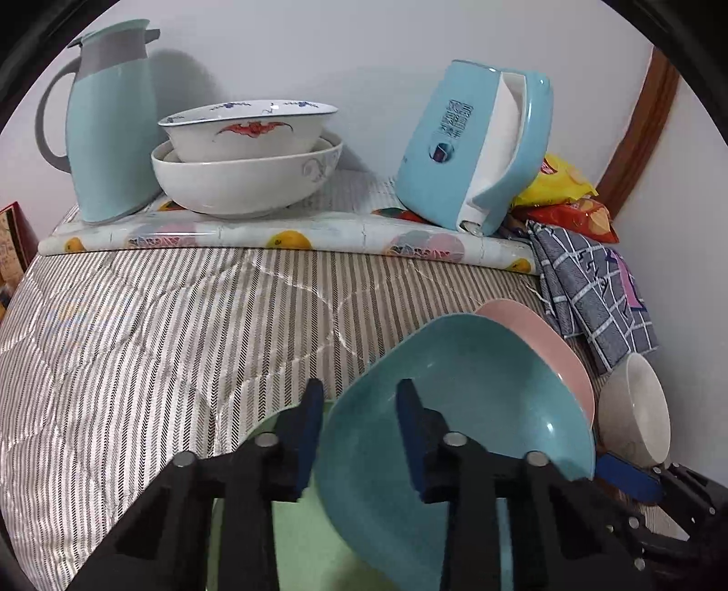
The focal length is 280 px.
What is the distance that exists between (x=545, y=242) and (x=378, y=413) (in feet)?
0.86

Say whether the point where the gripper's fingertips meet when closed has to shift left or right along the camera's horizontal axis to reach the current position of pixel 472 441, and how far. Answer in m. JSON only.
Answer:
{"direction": "right", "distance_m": 0.035}

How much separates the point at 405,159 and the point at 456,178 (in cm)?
7.4

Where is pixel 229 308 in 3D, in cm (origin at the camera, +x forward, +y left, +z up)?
(19.0, 9.5, 0.6)

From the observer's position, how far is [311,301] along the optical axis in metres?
0.21

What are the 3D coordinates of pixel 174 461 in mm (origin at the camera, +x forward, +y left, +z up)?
(61, 55, -43)

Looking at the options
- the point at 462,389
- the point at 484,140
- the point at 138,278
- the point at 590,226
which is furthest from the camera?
the point at 590,226

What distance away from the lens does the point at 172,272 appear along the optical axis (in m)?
0.20

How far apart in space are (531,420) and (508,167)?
19.2 cm

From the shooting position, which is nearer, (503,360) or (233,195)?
(503,360)

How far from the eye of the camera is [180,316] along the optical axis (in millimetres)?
176

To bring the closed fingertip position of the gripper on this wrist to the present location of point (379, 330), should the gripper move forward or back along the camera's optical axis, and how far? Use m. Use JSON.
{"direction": "forward", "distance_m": 0.075}

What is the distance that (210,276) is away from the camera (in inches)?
7.99

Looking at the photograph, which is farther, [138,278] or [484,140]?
[484,140]

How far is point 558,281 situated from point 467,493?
0.916ft

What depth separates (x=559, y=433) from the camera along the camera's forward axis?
0.13m

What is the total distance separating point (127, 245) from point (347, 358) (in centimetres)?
23.0

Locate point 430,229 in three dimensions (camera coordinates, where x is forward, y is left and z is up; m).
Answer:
(0.249, -0.067, 0.081)

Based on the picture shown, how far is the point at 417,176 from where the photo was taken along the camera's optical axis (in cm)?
27.5

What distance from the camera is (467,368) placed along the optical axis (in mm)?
142

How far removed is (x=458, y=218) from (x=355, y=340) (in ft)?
0.58

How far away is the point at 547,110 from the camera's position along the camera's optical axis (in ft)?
0.47

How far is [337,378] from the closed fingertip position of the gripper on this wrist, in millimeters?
48

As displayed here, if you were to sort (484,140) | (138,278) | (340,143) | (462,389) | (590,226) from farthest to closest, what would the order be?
1. (590,226)
2. (340,143)
3. (484,140)
4. (138,278)
5. (462,389)

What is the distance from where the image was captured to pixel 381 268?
9.68 inches

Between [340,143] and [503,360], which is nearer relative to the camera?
[503,360]

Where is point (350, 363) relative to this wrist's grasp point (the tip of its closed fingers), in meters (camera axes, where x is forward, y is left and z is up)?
(0.055, 0.006, 0.003)
